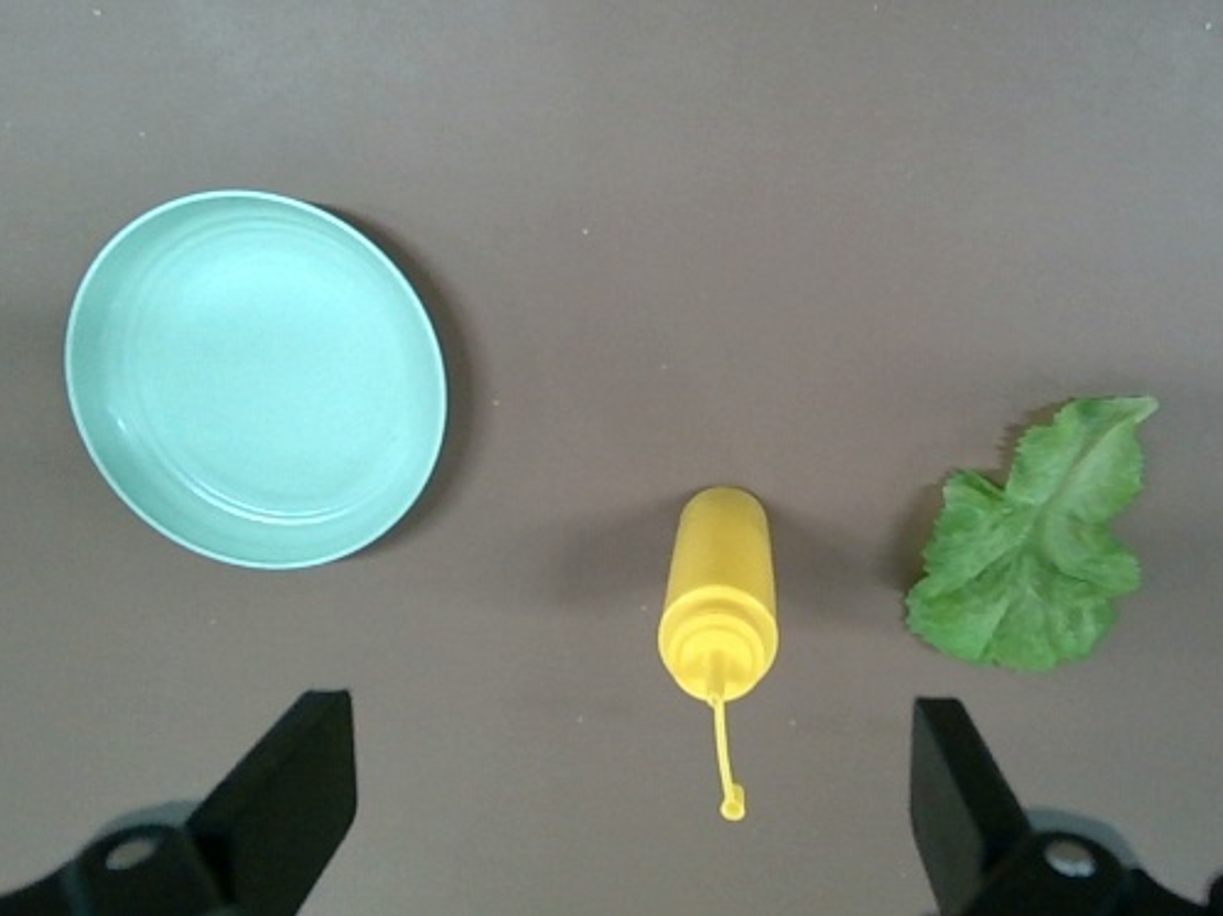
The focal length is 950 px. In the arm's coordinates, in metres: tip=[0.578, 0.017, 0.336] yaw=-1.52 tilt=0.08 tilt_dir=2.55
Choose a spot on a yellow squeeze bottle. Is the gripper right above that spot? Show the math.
Yellow squeeze bottle: at (723, 624)
Going straight down, the gripper lands at: (707, 370)
Gap right in the picture ≈ 0.011 m
Gap up in the picture ≈ -0.059 m
Picture right, in the arm's axes = (cos(yaw), sin(yaw)) = (cos(-1.52), sin(-1.52)) = (0.051, -0.999)
Picture up, in the arm's axes = (-sin(yaw), cos(yaw)) = (0.999, 0.051)
Move = gap right × picture right + gap up × picture up = 0.011 × (0.051, -0.999) + (-0.059) × (0.999, 0.051) = (-0.058, -0.014) m
Target = tip + move = (0.578, 0.017) + (-0.058, -0.014) = (0.520, 0.003) m
Length of the move = √((-0.058)² + (-0.014)²) = 0.060 m
Lined up (within 0.02 m)? 0.060 ≥ 0.02, so no
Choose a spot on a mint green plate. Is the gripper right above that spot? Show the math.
Mint green plate: at (259, 381)
Going straight down, the gripper lands at: (707, 370)
Gap right in the picture ≈ -0.238 m
Gap up in the picture ≈ -0.005 m
Picture right, in the arm's axes = (cos(yaw), sin(yaw)) = (cos(-1.52), sin(-1.52)) = (0.051, -0.999)
Picture up, in the arm's axes = (-sin(yaw), cos(yaw)) = (0.999, 0.051)
Move = gap right × picture right + gap up × picture up = -0.238 × (0.051, -0.999) + (-0.005) × (0.999, 0.051) = (-0.017, 0.238) m
Target = tip + move = (0.578, 0.017) + (-0.017, 0.238) = (0.561, 0.255) m
Length of the move = √((-0.017)² + 0.238²) = 0.239 m
Lined up (within 0.02 m)? 0.239 ≥ 0.02, so no
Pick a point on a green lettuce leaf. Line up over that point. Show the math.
Green lettuce leaf: at (1027, 566)
Going straight down, the gripper lands at: (707, 370)
Gap right in the picture ≈ 0.168 m
Gap up in the picture ≈ -0.103 m
Picture right, in the arm's axes = (cos(yaw), sin(yaw)) = (cos(-1.52), sin(-1.52)) = (0.051, -0.999)
Picture up, in the arm's axes = (-sin(yaw), cos(yaw)) = (0.999, 0.051)
Move = gap right × picture right + gap up × picture up = 0.168 × (0.051, -0.999) + (-0.103) × (0.999, 0.051) = (-0.094, -0.173) m
Target = tip + move = (0.578, 0.017) + (-0.094, -0.173) = (0.484, -0.156) m
Length of the move = √((-0.094)² + (-0.173)²) = 0.197 m
Lined up to begin with (within 0.02 m)? 0.197 ≥ 0.02, so no
